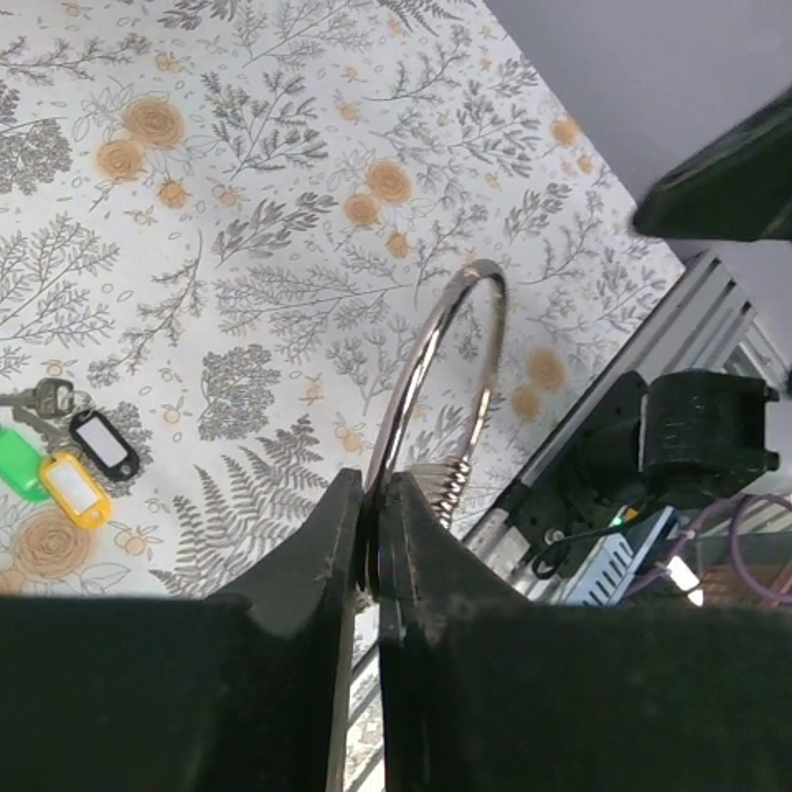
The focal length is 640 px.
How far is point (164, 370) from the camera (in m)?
0.41
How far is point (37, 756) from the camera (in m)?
0.03
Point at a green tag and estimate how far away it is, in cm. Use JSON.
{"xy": [4, 449], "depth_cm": 35.4}
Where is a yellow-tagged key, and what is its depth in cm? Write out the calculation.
Position in the image: (66, 479)
Edges: (48, 459), (102, 523)
Size in pixels = sqrt((102 - 48)**2 + (523 - 459)**2) = 84 px
Physical size ~ 4.7 cm
Distance from the camera = focal length * physical size / size in pixels = 640 * 4.7 / 84 = 35.8 cm
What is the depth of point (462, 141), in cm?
57.3
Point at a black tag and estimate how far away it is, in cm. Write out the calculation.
Position in the image: (91, 429)
Edges: (76, 413), (132, 476)
Size in pixels = sqrt((132 - 76)**2 + (476 - 413)**2) = 84 px
Physical size ~ 4.9 cm
Distance from the camera = focal length * physical size / size in pixels = 640 * 4.9 / 84 = 37.3 cm
